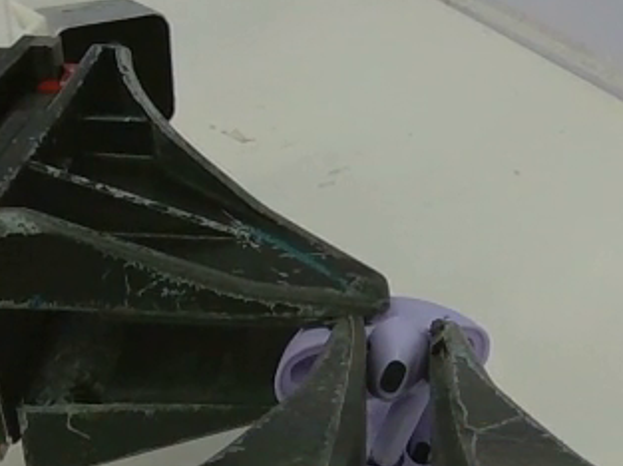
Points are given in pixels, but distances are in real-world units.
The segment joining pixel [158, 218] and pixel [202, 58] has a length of three hundred ninety-one millimetres.
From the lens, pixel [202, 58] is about five hundred forty-two millimetres away.
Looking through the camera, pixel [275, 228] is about one hundred seventy-five millimetres away.
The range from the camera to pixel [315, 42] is five hundred seventy-five millimetres.
